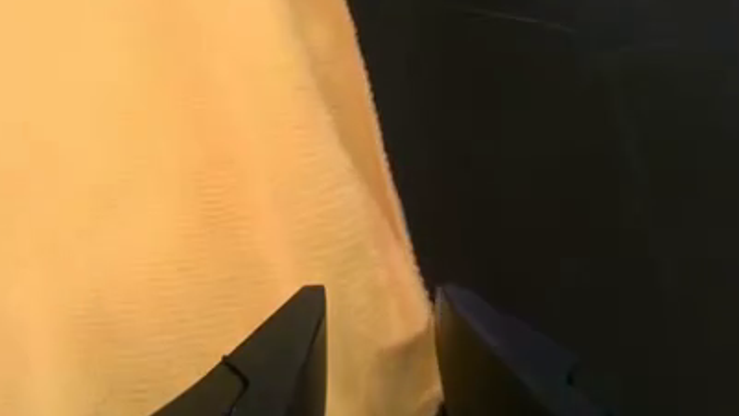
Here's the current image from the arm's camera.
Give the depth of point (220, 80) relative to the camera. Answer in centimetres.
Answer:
About 14.9 centimetres.
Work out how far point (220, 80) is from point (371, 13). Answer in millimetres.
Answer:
The distance is about 48 millimetres.
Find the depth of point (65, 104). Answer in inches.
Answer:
6.0 inches.
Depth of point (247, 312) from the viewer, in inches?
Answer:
Approximately 5.2 inches.
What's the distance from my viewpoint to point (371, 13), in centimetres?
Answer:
Roughly 16.9 centimetres.
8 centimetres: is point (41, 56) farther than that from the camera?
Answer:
yes
